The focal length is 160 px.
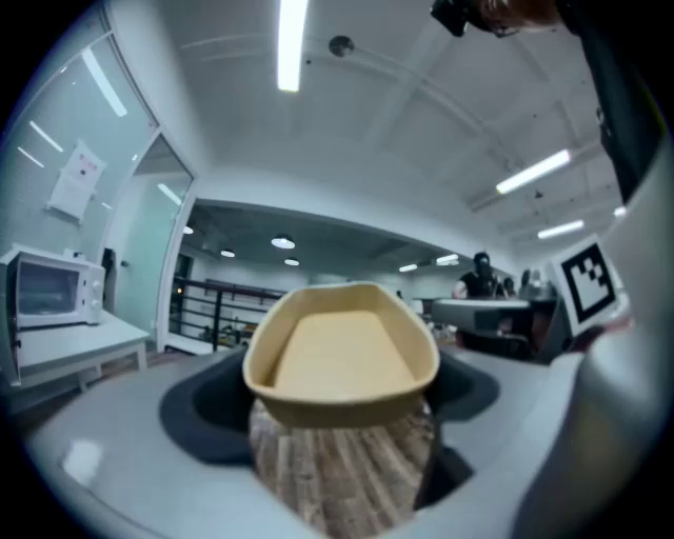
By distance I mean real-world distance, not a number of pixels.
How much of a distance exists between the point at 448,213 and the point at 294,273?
5772 millimetres

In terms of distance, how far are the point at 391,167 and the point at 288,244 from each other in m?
2.857

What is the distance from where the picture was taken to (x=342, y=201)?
2266 millimetres

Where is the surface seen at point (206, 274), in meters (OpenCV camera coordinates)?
(-5.572, 0.183, 5.572)

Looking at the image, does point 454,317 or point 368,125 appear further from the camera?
point 368,125

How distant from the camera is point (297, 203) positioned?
6.826 ft

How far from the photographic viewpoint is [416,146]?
2297 mm

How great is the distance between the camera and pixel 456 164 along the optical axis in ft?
7.674

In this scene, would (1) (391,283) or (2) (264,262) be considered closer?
(2) (264,262)

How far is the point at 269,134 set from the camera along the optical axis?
212.1 centimetres

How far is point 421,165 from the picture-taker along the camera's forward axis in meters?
2.651

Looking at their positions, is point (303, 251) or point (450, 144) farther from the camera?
point (303, 251)

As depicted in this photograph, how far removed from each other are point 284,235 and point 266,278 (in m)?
3.338

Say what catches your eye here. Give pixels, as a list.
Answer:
- microwave (47, 290)
- container (342, 359)

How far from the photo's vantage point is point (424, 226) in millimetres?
2624

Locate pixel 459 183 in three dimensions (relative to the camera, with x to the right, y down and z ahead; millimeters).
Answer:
(2625, -1885, 2722)

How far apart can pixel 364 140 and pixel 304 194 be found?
5.278ft

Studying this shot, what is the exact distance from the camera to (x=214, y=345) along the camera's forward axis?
5.434 ft
